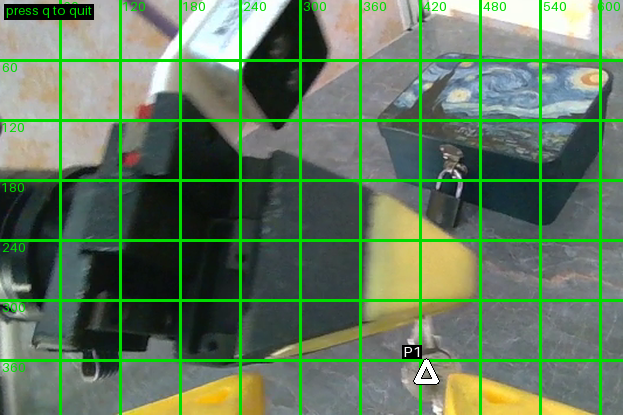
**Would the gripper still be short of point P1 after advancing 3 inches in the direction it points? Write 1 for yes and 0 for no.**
0

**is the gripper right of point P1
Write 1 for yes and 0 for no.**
0

